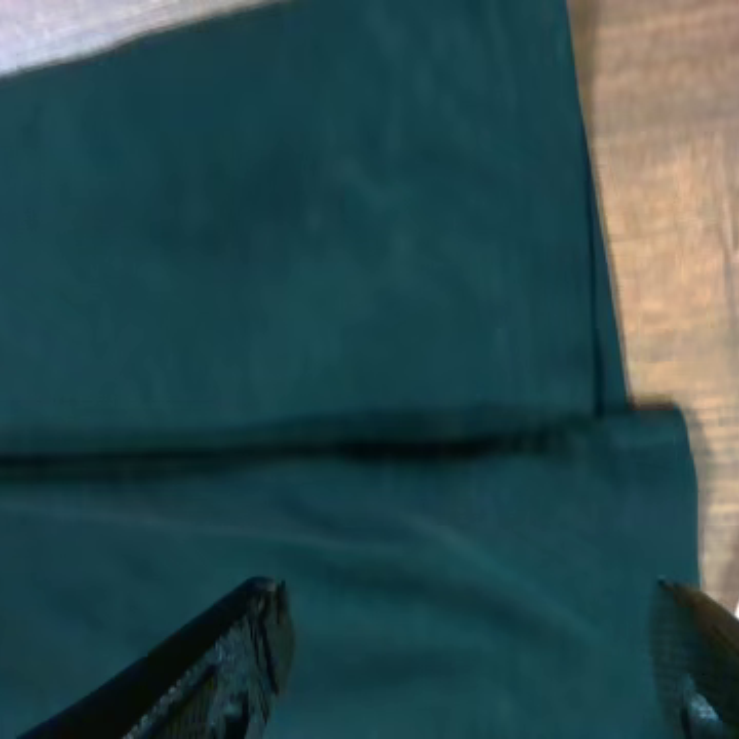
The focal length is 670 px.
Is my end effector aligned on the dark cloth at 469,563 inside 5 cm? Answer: no
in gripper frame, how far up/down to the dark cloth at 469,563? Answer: The gripper's vertical error to the dark cloth at 469,563, expressed in its own frame, is 2.9 in down.
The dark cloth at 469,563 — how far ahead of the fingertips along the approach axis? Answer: Along where the gripper points, the separation between its tips and the dark cloth at 469,563 is 3.7 in.
